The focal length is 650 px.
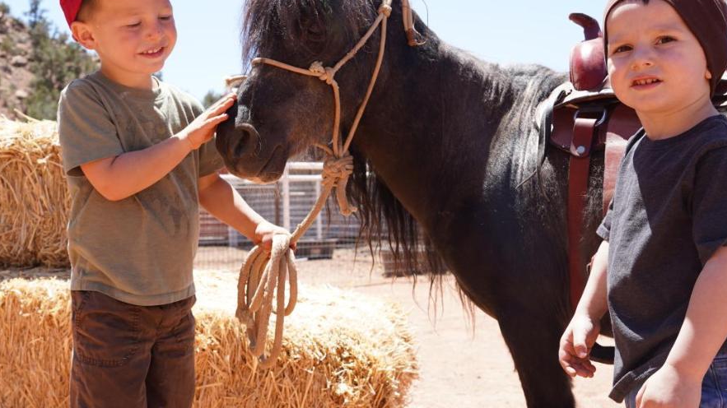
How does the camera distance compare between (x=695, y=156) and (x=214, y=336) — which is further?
(x=214, y=336)

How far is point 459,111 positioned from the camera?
2375 mm

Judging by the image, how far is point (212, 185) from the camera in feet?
7.35

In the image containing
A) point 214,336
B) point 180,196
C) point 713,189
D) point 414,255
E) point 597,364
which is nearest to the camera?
point 713,189

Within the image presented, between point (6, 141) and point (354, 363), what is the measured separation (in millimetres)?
2480

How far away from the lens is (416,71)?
2343mm

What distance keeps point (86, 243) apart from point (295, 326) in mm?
1544

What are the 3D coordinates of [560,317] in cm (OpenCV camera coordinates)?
(62, 36, 214)

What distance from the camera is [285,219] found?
11.7 m

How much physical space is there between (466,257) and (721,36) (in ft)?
3.50

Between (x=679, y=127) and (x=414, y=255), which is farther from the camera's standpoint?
(x=414, y=255)

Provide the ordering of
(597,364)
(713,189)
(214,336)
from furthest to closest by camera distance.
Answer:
1. (597,364)
2. (214,336)
3. (713,189)

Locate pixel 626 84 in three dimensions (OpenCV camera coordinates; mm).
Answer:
(539, -248, 1387)

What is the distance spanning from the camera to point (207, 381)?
129 inches

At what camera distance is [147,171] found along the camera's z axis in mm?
1756

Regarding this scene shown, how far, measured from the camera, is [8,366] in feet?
11.5

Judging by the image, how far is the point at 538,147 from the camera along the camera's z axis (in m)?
2.19

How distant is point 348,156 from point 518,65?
79 cm

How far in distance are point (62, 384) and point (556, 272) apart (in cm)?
274

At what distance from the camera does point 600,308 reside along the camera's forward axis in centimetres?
157

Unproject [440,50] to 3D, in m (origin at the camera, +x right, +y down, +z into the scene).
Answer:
(0.28, -0.56, 2.39)

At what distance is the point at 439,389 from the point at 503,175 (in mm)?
3151

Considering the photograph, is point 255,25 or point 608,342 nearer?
point 255,25
